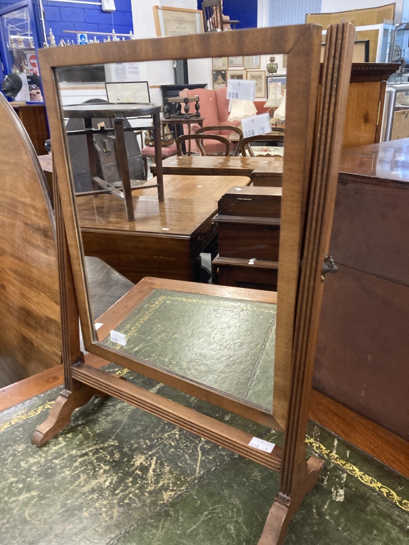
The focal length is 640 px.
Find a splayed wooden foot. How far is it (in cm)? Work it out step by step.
Location: (63, 412)
Edge pixels: (32, 443), (88, 386)
Size in the image = √((88 - 32)² + (443 - 386)²) = 80 px
Real size ≈ 11.9 cm
Depth = focal length × real size / size in the image = 640 × 11.9 / 80 = 95.2 cm
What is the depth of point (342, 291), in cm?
90.7
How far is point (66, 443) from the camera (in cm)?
93.4
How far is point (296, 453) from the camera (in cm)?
77.0
